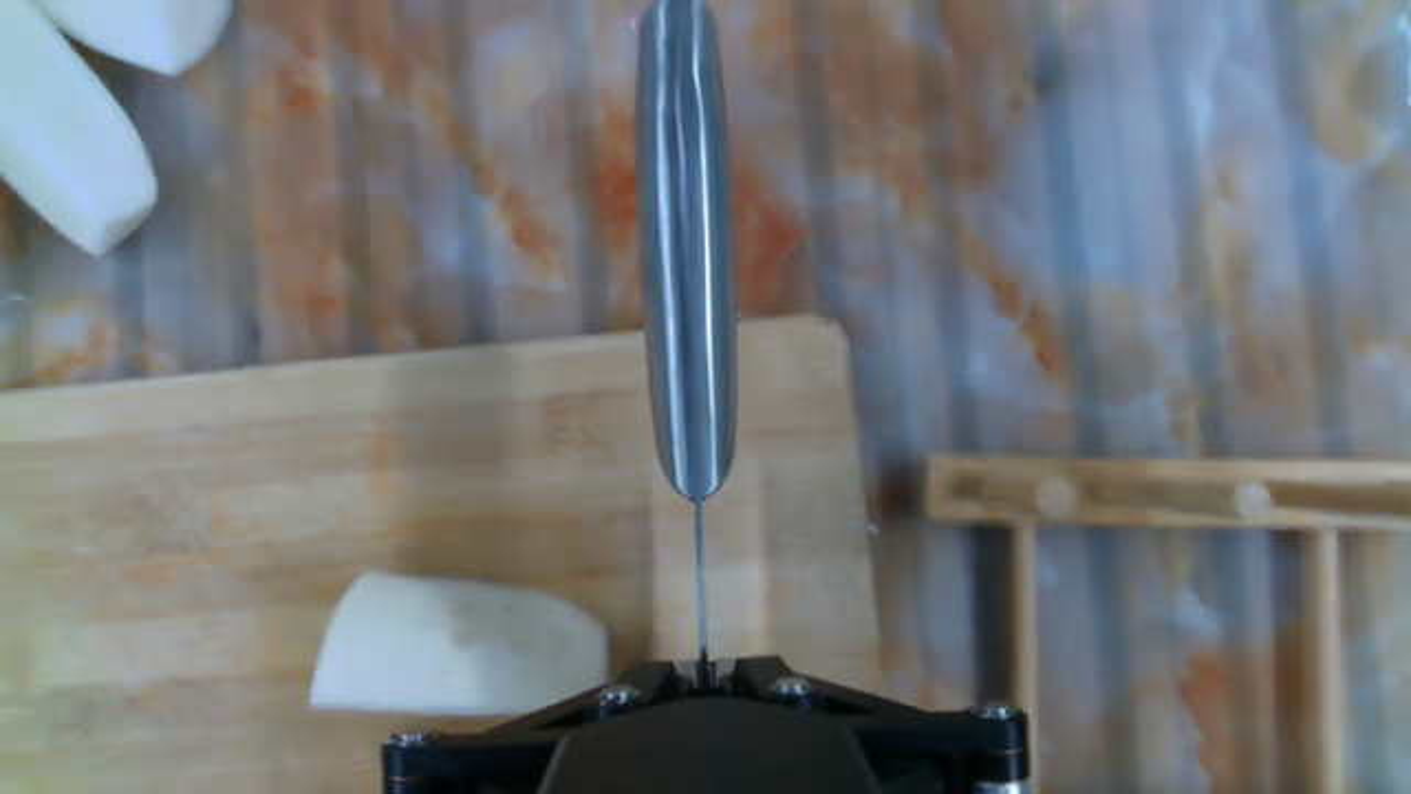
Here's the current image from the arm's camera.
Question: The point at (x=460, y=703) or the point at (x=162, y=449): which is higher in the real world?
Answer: The point at (x=460, y=703)

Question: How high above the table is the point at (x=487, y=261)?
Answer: 0 mm

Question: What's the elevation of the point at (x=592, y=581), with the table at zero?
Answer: 17 mm

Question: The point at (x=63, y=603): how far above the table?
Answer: 17 mm

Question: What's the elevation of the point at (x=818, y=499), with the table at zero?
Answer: 17 mm

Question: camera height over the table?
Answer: 335 mm

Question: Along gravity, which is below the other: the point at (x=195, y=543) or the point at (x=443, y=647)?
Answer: The point at (x=195, y=543)

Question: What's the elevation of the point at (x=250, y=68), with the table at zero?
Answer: 0 mm

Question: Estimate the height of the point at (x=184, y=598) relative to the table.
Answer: 17 mm

